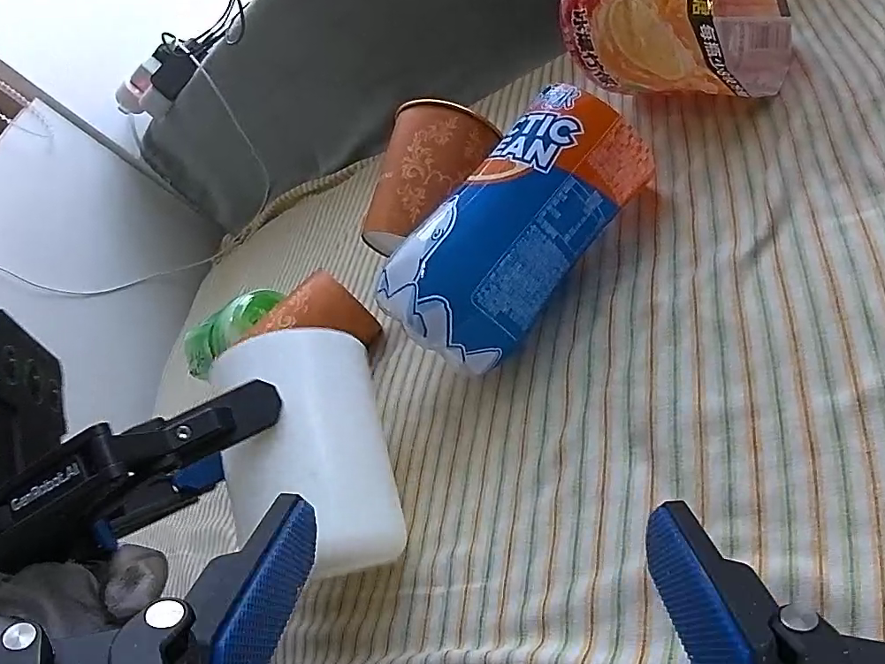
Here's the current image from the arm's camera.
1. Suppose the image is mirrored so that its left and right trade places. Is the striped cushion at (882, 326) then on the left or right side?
left
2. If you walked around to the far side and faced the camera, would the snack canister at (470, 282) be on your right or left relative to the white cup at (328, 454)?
left
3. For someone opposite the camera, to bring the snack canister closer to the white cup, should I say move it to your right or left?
right
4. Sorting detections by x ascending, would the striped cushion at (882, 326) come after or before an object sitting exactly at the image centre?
after
